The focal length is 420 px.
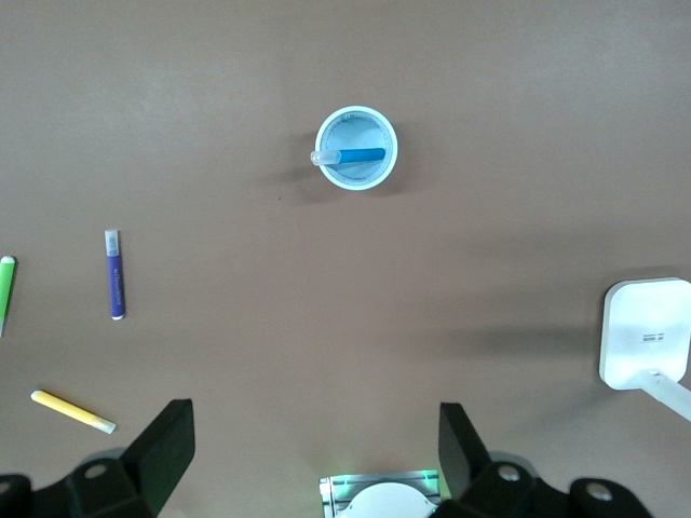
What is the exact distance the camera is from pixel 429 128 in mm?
541

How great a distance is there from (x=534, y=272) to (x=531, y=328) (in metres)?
0.086

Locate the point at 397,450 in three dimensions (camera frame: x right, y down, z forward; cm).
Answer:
(8.0, 30.4, 66.6)

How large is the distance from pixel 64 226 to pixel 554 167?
0.677 metres

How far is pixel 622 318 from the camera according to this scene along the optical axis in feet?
1.913

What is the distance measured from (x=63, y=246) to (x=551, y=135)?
687 mm

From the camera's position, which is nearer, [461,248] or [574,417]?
[461,248]

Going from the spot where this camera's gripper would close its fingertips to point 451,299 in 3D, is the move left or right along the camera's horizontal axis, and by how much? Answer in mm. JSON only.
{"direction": "right", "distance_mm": 160}

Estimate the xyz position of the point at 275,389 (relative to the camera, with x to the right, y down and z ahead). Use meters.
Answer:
(-0.111, 0.197, 0.641)

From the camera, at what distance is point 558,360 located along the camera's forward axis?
0.622 metres

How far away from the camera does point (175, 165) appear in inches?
21.96

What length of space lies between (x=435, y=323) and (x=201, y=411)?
0.390m

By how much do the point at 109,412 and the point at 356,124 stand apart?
1.913 ft

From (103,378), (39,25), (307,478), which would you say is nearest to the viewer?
(39,25)

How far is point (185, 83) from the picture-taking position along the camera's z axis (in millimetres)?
531

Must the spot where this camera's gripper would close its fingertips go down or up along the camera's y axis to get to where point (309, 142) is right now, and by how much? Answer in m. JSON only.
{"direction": "up", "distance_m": 0.214}

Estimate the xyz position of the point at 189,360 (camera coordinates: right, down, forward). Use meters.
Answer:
(-0.241, 0.152, 0.631)

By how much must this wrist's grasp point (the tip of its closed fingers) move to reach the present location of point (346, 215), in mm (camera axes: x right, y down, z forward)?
(8, -122, 407)

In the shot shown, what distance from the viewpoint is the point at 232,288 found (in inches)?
23.66

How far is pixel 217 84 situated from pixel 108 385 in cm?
48.1

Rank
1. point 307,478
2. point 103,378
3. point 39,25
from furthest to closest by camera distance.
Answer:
point 307,478 > point 103,378 > point 39,25

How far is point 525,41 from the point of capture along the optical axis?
513 mm

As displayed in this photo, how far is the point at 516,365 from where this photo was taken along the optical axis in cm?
62.4

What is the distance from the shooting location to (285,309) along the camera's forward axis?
23.91 inches

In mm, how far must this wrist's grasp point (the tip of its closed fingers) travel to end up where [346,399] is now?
505

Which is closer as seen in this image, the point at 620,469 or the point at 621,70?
the point at 621,70

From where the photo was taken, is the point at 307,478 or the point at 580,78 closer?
the point at 580,78
